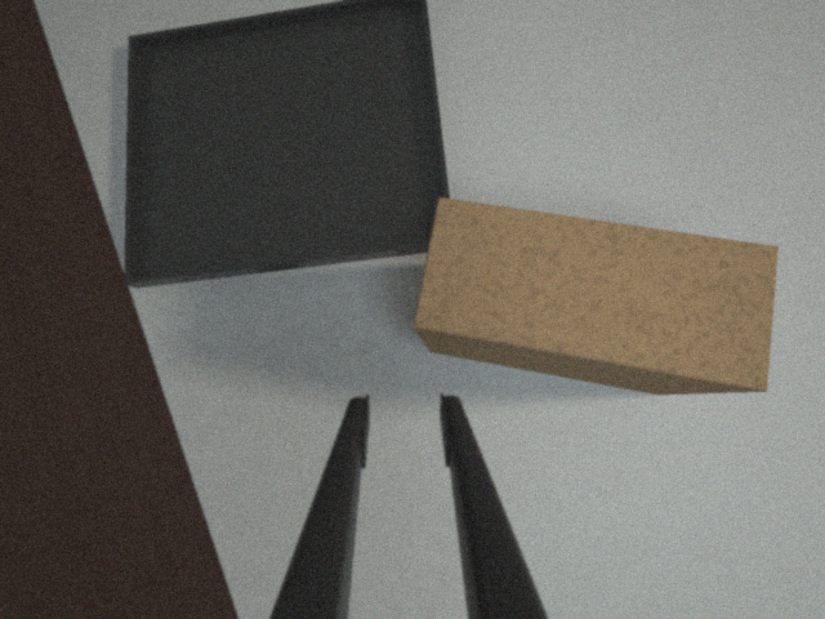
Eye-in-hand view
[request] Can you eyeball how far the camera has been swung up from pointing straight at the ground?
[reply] 12°
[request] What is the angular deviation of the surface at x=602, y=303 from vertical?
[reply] 90°
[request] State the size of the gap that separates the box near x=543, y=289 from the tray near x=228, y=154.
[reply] 1.0 centimeters
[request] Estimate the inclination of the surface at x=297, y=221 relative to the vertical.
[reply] 90°
